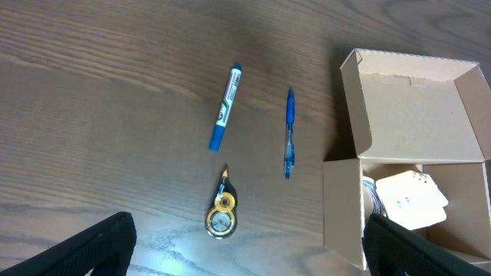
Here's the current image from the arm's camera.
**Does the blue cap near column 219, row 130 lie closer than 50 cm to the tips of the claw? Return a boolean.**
true

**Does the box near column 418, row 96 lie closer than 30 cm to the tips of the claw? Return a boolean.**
false

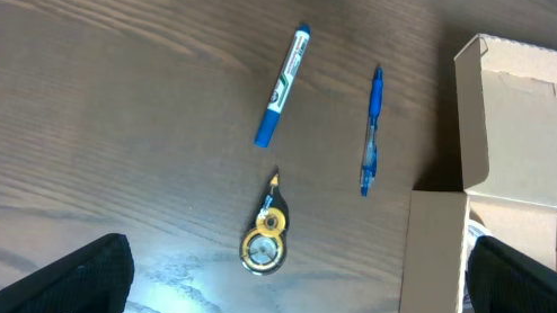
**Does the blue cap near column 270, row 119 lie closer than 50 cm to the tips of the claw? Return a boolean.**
true

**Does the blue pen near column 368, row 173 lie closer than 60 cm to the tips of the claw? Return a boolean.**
true

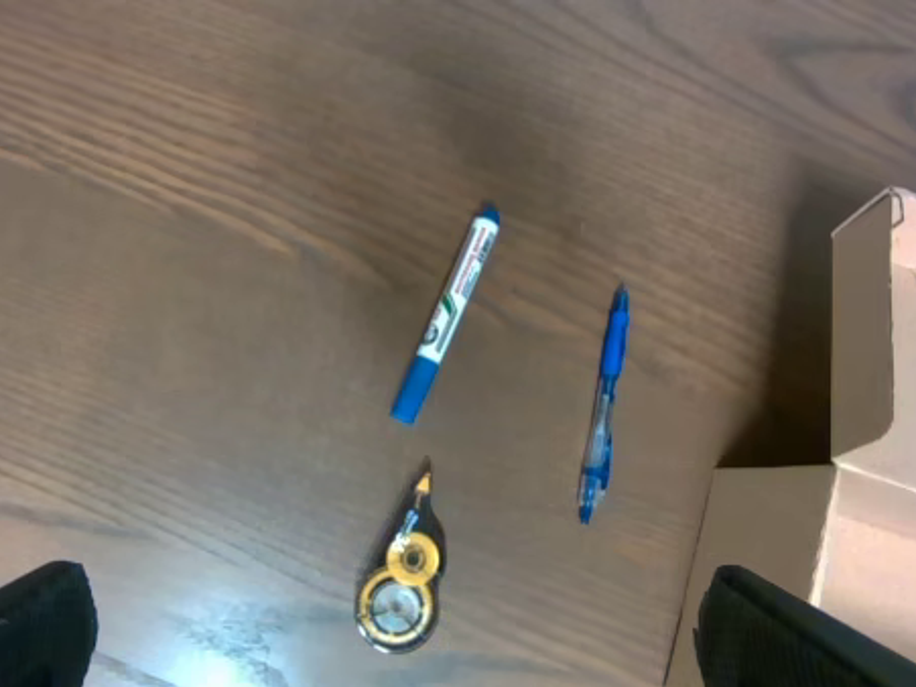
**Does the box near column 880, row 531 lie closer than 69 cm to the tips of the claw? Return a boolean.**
true

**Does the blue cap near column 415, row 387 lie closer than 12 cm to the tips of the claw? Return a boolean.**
false

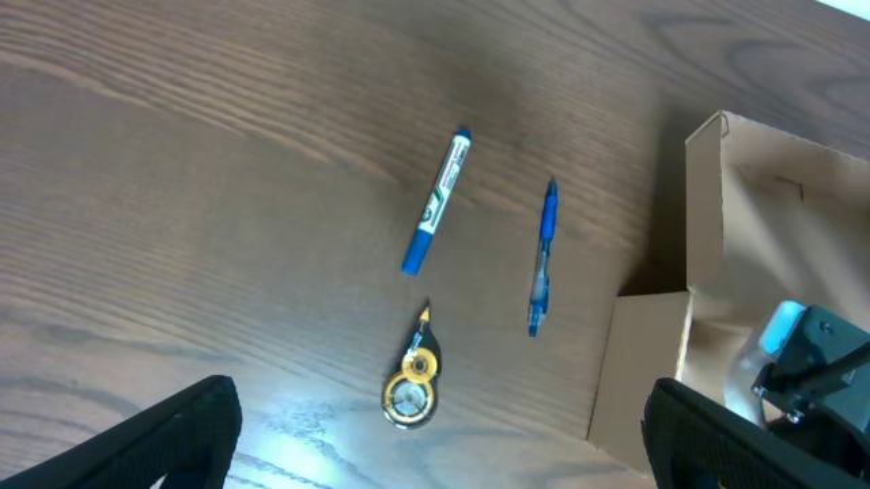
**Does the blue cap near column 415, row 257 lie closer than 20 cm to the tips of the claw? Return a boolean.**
false

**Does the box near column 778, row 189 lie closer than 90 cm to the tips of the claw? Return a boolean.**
true

